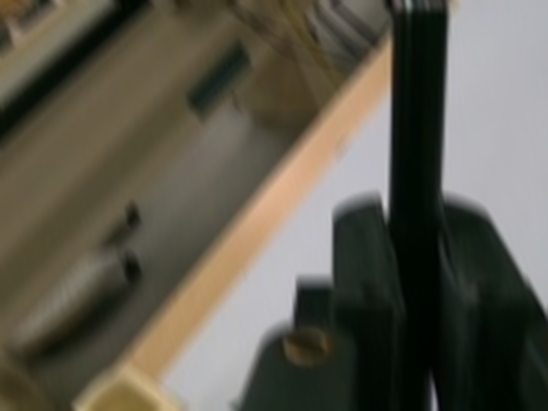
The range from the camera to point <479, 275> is 3.1 in.
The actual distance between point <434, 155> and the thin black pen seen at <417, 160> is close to 0.1 in.
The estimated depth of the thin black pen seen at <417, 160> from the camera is 3.7 in.
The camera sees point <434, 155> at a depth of 3.7 in.
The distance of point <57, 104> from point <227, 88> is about 16.7 in.
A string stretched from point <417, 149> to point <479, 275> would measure 0.9 in.
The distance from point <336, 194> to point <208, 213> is 60.7 in.
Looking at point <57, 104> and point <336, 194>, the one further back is point <57, 104>.
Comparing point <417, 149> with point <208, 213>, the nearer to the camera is point <417, 149>.
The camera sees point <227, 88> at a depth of 62.8 in.
